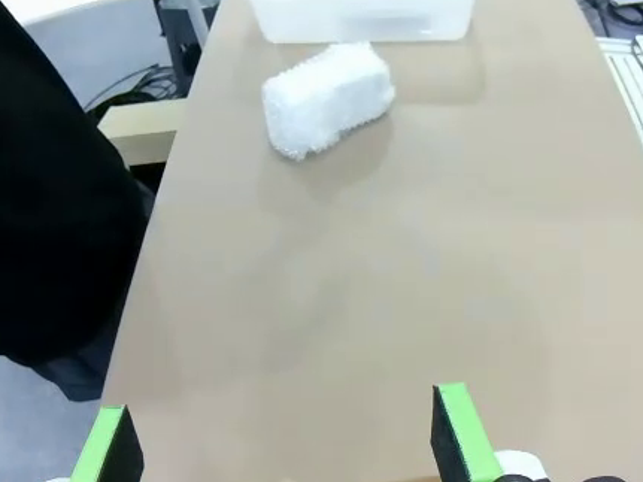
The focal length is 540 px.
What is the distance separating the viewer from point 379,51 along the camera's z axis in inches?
28.62

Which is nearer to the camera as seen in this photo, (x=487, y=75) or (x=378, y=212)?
(x=378, y=212)

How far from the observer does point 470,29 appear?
2.430 ft

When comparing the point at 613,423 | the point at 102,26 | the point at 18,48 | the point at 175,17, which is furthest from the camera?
the point at 102,26

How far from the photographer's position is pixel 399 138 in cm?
63.0

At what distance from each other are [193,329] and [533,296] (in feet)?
1.096

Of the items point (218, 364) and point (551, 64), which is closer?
point (218, 364)

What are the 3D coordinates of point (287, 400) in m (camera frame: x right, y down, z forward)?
(-0.029, 0.142, 0.469)

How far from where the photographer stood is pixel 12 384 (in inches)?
59.16

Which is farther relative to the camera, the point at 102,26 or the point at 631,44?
the point at 102,26

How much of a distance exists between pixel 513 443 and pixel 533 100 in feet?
1.411

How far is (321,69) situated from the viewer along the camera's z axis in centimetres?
59.1

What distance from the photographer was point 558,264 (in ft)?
1.693

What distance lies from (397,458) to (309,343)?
134 mm

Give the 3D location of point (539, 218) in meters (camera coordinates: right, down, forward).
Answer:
(0.233, -0.025, 0.549)

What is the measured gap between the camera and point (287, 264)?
549 mm

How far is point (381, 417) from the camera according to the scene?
45.2 centimetres

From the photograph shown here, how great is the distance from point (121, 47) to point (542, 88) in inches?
90.57

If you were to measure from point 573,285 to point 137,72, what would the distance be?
2229 millimetres

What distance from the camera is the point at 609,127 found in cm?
61.4

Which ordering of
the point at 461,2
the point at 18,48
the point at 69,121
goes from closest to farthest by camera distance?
the point at 18,48 → the point at 69,121 → the point at 461,2

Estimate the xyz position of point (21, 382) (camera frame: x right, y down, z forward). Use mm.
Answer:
(-949, 450, 1504)

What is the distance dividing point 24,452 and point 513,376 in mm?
1486
